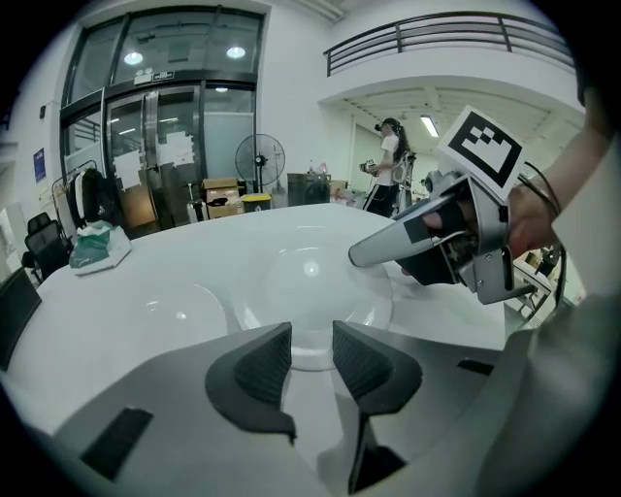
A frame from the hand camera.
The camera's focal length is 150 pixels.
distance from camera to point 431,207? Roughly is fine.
It's roughly 10 cm from the lens.
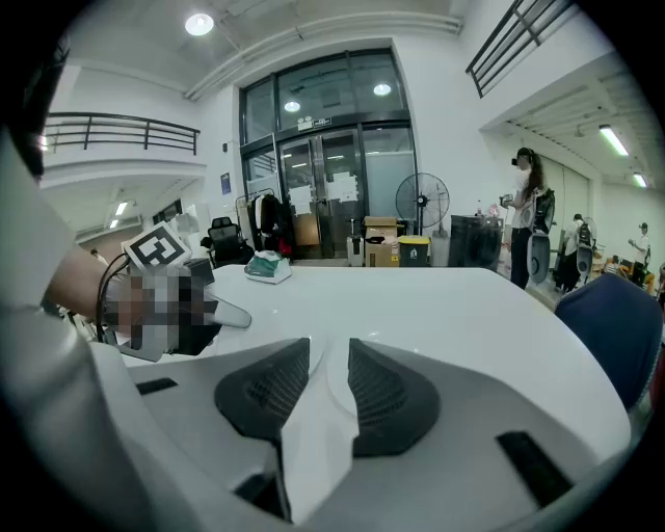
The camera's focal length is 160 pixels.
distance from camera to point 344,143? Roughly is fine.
It's roughly 244 cm from the lens.
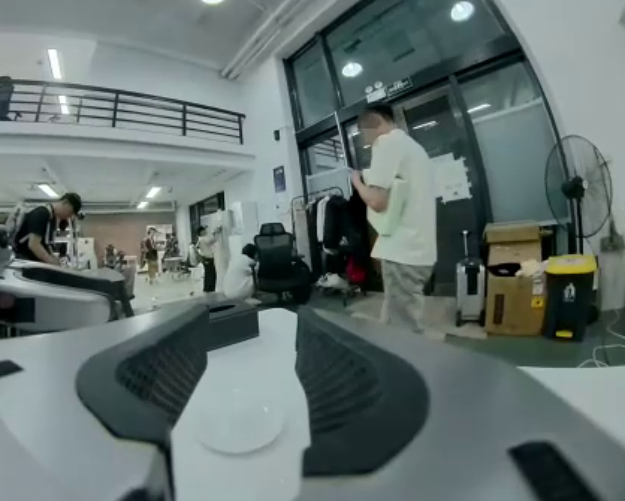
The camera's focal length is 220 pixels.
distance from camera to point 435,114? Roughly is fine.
It's roughly 235 cm from the lens.
